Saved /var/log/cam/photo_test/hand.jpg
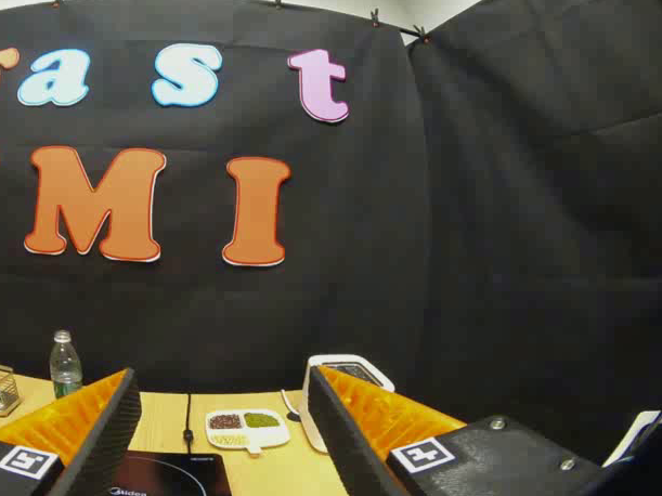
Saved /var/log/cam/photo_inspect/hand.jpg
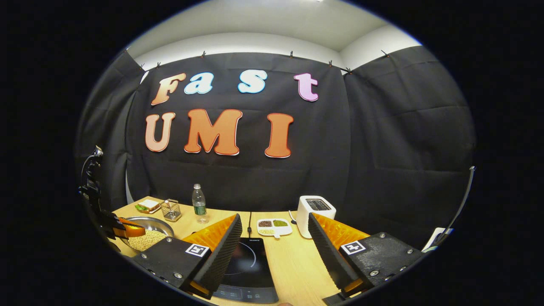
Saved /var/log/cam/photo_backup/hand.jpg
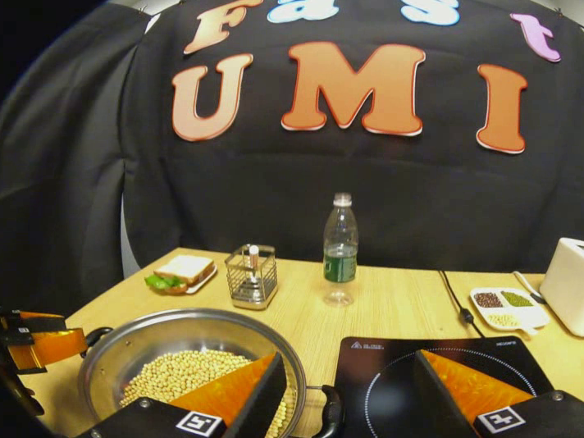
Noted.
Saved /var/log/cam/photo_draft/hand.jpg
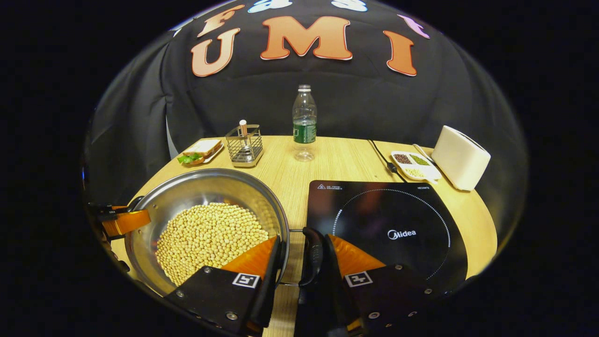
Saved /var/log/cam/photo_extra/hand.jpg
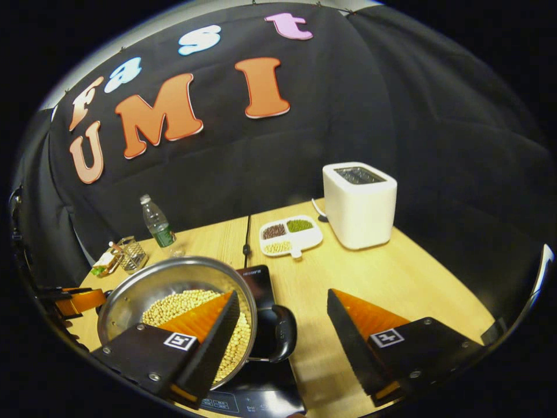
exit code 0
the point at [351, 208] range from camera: 33.6 centimetres.
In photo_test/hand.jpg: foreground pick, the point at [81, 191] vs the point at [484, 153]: The point at [81, 191].
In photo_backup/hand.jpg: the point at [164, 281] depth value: 51.4 centimetres.
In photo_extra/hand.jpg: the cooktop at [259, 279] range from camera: 30.9 centimetres.
